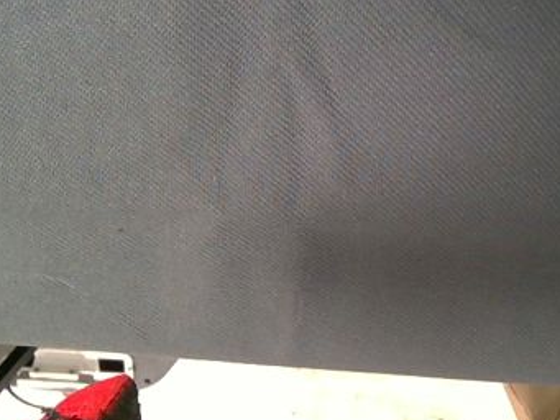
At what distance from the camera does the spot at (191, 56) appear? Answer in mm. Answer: I'd say 137 mm.
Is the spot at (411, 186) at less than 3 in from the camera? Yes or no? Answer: no
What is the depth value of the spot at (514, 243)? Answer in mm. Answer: 155 mm or so.
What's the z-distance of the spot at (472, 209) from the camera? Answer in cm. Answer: 15.1 cm, roughly.
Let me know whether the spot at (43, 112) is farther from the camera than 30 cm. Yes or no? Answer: no
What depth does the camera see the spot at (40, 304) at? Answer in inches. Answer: Estimated at 7.0 in.
